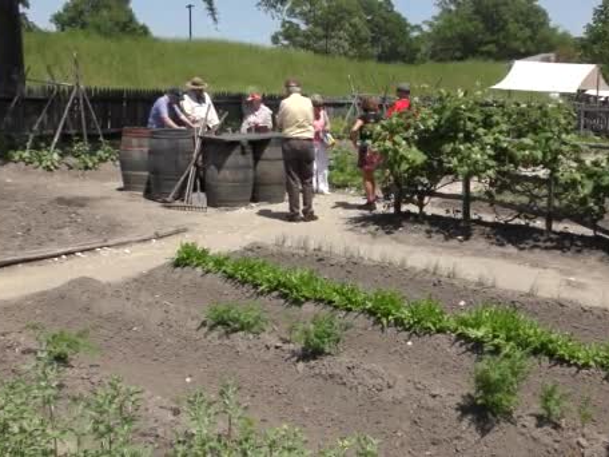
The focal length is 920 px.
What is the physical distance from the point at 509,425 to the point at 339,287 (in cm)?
222

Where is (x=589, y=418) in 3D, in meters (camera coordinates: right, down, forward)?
(1.58, 1.06, 5.06)

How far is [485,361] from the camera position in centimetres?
530

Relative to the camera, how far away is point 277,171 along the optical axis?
1282cm

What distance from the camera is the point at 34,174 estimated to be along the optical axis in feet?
52.0

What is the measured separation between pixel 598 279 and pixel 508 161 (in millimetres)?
1936

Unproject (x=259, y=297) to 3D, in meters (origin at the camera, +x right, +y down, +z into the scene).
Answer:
(-0.36, 0.55, 7.33)

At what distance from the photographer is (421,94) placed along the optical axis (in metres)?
11.7

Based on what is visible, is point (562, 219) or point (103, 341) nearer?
point (103, 341)

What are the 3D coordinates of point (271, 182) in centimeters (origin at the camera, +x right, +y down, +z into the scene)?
(-45, -64, 1276)

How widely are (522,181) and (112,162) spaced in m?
9.42

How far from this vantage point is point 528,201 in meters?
9.99

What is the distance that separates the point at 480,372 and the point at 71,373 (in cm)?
259

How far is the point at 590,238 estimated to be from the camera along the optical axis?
953cm

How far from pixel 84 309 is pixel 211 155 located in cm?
542

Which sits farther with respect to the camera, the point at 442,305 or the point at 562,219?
the point at 562,219

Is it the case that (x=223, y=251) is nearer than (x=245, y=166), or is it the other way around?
(x=223, y=251)

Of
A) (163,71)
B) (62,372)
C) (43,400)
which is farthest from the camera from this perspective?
(163,71)

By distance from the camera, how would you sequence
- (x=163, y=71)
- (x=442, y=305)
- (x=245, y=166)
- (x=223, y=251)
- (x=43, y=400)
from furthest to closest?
1. (x=163, y=71)
2. (x=245, y=166)
3. (x=223, y=251)
4. (x=442, y=305)
5. (x=43, y=400)

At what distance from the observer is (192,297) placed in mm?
7604

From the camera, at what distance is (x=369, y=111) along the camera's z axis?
12008 millimetres

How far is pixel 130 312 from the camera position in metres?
6.99

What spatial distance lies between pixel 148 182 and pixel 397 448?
9098mm
